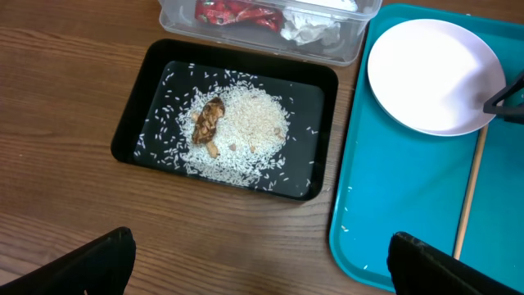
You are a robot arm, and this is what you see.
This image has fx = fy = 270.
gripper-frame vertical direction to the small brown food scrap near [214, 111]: down
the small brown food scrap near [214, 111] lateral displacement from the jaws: 67 mm to the left
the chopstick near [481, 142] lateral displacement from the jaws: 297 mm to the right
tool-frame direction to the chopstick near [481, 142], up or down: down
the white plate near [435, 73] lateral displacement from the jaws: 253 mm to the right
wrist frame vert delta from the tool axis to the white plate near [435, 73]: 1 mm up
